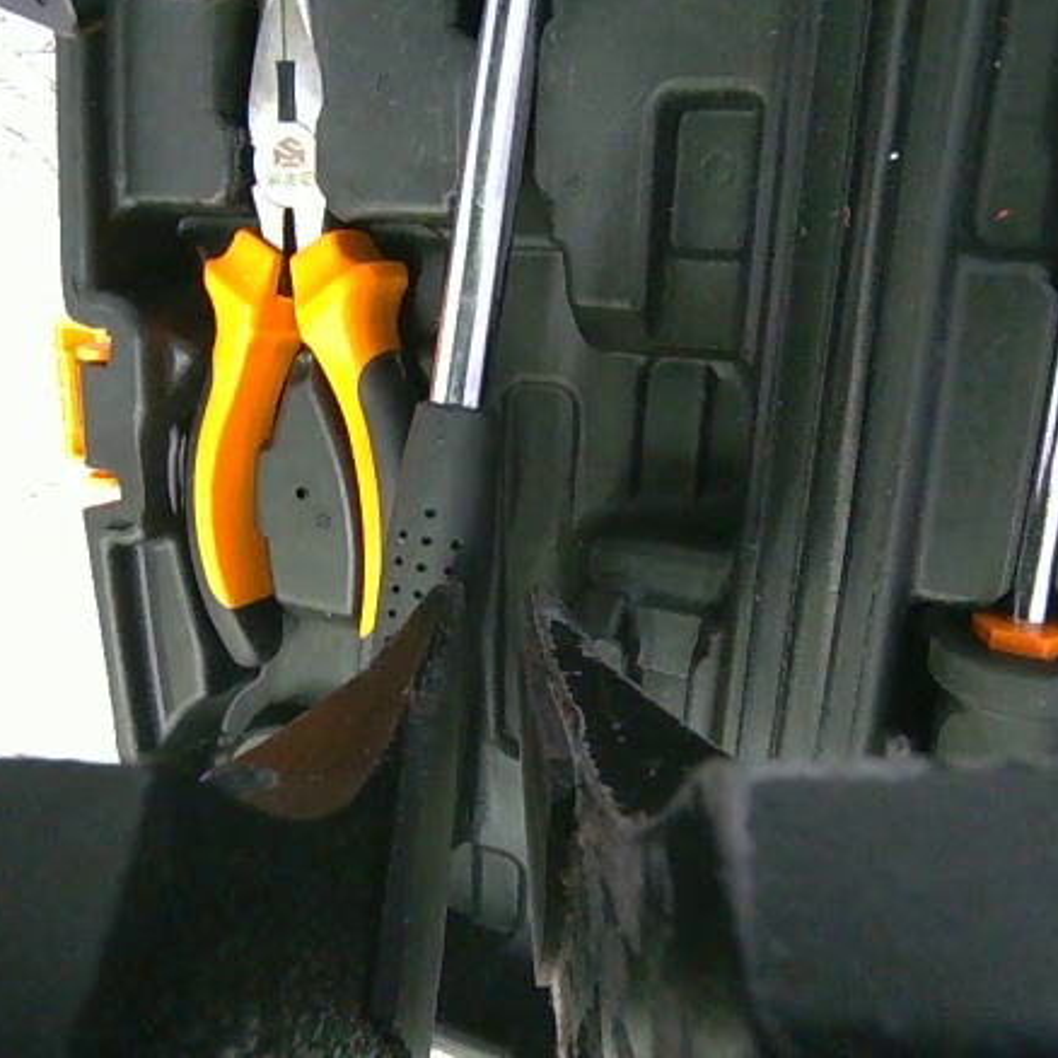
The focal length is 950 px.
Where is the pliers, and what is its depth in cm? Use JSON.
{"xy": [327, 298], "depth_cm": 17.3}
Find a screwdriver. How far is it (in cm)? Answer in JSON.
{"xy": [1025, 682], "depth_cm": 13.5}
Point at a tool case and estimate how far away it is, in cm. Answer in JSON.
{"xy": [805, 170], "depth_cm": 13.1}
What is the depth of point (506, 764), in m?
0.192
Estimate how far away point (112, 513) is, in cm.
20.1
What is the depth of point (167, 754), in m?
0.223
